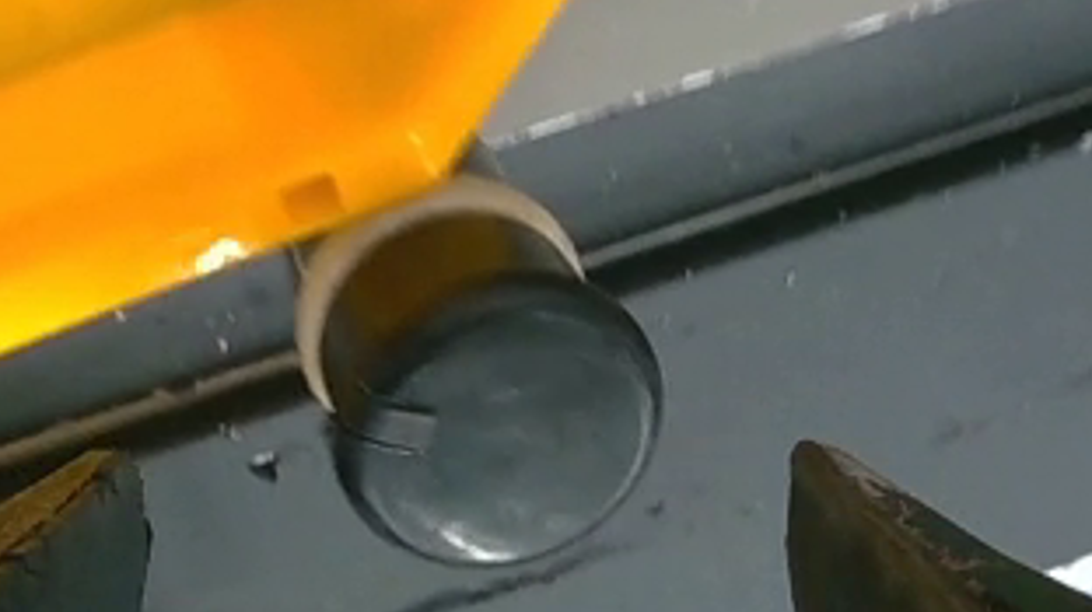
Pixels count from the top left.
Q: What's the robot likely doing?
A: It seems to be lining up its gripper with a round, dark-topped object.
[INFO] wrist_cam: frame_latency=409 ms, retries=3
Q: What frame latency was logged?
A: 409 ms
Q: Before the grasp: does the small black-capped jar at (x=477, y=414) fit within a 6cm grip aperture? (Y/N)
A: Y
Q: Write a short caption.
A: Gripper near a round, dark-topped object
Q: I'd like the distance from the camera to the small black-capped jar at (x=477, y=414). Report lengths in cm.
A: 15.9
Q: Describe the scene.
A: A round object with a dark, glossy top and a light mark at its edge sits on a grey surface beside a raised grey ledge. A bright orange, shiny item covers the upper left. Two dark, worn gripper fingertips reach in from the bottom corners.
